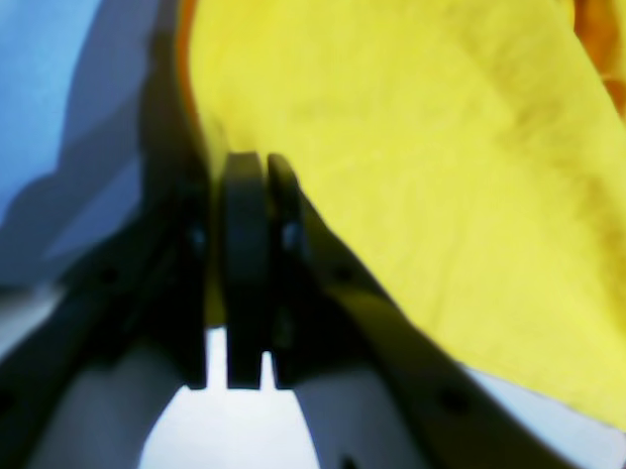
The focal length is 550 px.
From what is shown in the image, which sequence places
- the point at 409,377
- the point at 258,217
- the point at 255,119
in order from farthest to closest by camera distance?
the point at 255,119, the point at 258,217, the point at 409,377

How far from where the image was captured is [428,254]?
0.178 m

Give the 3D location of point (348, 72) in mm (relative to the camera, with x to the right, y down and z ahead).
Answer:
(9, -43, 147)

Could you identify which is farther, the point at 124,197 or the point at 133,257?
the point at 124,197

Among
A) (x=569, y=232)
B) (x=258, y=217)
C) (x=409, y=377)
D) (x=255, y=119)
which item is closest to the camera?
(x=409, y=377)

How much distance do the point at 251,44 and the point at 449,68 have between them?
0.213 feet

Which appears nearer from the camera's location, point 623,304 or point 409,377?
point 409,377

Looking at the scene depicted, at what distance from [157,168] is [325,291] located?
0.061m

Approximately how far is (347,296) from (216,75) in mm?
68

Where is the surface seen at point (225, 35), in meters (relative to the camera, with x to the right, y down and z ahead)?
(-0.020, -0.046, 0.124)

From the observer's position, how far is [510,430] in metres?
0.065

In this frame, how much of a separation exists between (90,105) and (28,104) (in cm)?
1.3

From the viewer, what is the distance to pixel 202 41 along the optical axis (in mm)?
122

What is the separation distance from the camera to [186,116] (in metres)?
0.125

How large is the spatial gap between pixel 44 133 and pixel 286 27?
0.206 feet

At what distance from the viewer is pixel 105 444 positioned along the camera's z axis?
0.075 m

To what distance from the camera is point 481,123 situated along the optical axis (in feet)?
0.580

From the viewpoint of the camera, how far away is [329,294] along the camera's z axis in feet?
0.269

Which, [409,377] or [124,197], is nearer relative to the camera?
[409,377]

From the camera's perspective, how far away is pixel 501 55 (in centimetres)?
17.2

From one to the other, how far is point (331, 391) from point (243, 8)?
0.088 m

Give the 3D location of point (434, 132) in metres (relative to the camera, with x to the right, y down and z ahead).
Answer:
(0.035, -0.030, 0.168)

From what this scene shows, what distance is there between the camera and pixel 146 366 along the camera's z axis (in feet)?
0.285
